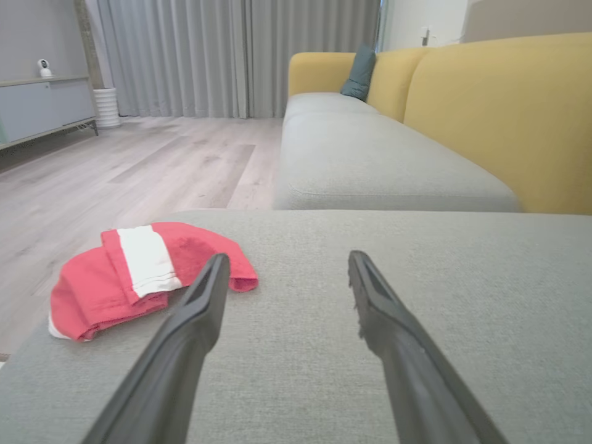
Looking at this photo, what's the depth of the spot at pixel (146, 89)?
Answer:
About 141.0in
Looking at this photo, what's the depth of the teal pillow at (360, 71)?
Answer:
About 91.5in
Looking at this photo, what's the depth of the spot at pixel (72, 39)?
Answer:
About 108.7in
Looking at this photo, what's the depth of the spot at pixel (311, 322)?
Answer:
About 10.7in
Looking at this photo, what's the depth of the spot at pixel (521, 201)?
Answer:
About 29.1in
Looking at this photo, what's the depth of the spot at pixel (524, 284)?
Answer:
About 12.4in
